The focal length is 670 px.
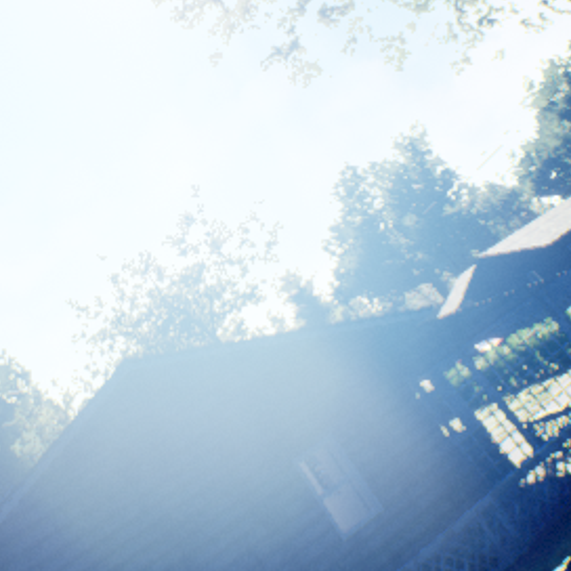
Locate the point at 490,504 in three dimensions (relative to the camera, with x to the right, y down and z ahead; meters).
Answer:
(3.67, 4.04, 15.14)

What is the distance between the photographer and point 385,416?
15.1 m

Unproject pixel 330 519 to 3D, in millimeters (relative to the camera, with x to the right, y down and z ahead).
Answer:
(604, 4213, 13975)

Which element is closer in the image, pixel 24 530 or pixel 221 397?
pixel 24 530

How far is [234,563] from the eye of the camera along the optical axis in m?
13.1

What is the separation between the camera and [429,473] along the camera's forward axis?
14977 millimetres

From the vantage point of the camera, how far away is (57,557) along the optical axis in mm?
12146

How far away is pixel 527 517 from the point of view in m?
15.4

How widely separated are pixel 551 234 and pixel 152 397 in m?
49.1

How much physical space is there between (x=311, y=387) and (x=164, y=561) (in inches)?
174

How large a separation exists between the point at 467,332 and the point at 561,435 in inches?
105

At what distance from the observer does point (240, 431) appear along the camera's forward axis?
14.0 meters

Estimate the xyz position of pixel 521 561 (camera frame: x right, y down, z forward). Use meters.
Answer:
(4.02, 4.84, 14.64)

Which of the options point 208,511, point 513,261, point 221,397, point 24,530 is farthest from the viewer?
point 513,261

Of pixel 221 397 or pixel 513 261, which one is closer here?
pixel 221 397

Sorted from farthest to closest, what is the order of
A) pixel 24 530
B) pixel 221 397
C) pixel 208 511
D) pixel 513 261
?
pixel 513 261 > pixel 221 397 > pixel 208 511 > pixel 24 530

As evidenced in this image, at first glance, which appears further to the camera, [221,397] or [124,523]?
[221,397]

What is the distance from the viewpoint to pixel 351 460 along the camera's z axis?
47.8 ft

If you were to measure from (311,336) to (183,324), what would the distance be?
41586 mm

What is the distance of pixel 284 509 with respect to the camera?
1377 cm

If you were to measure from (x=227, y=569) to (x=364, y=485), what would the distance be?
3128mm

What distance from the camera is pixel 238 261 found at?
5800 cm

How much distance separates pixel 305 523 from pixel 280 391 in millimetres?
2411
